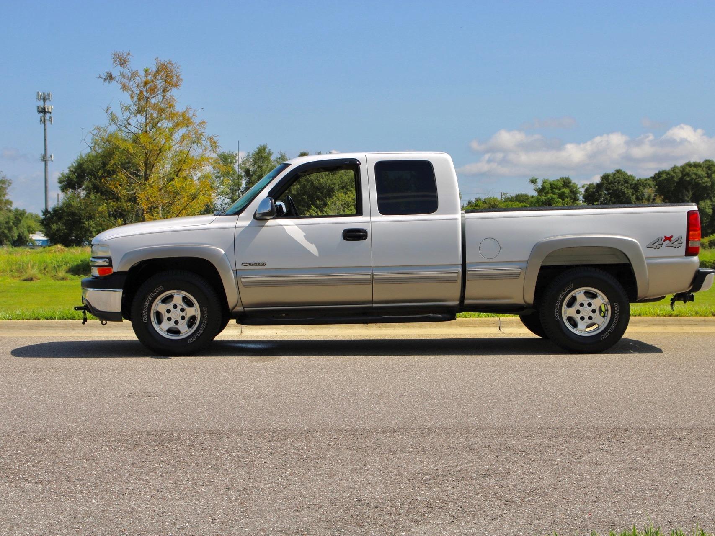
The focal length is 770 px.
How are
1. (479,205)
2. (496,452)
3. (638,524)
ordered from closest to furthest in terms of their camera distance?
(638,524) → (496,452) → (479,205)

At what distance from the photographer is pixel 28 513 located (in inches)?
143

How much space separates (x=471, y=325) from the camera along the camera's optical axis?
1025 centimetres

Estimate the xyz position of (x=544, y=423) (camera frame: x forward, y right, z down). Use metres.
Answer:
(5.17, 1.26, 1.05)

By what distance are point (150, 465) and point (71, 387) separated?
2.51 meters

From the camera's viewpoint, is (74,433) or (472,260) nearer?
(74,433)

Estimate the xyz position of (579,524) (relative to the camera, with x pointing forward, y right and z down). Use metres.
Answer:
(3.43, 0.99, 1.14)

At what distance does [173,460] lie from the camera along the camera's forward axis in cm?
440

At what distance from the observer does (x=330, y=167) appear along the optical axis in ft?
27.5

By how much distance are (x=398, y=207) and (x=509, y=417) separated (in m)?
3.38

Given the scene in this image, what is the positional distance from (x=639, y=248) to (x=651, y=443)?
3.81 metres

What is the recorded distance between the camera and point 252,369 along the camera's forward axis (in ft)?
24.2

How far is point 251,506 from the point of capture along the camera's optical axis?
368 centimetres

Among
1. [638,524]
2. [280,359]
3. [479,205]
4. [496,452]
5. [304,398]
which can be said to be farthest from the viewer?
[479,205]

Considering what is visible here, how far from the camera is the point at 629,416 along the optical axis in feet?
17.6

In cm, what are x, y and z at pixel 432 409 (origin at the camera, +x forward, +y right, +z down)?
(560, 55, 103)

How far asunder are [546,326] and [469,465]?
4162 millimetres

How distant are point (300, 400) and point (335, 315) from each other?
2.37 meters

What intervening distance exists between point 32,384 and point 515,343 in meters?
5.28

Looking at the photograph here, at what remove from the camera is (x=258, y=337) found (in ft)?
32.7

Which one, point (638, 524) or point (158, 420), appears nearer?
point (638, 524)

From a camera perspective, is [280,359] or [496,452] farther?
[280,359]

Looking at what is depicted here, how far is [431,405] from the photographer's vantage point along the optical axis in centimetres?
574
